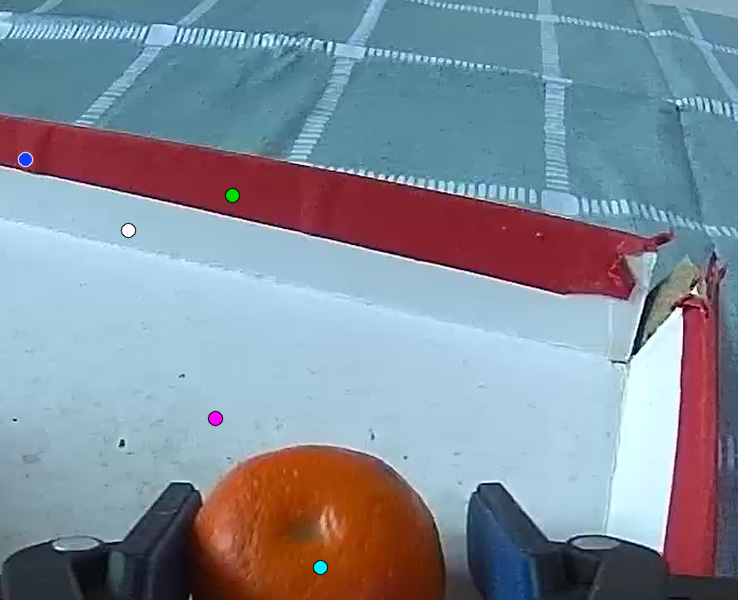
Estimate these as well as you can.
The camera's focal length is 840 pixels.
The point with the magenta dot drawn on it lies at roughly 7.7in from the camera.
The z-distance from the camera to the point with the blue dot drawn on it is 9.6in.
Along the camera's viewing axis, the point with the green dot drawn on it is 9.0in out.
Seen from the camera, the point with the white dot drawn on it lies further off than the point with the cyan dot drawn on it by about 5.0in.
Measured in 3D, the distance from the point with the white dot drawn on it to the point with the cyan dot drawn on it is 6.0in.
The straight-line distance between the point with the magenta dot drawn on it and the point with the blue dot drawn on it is 4.3in.
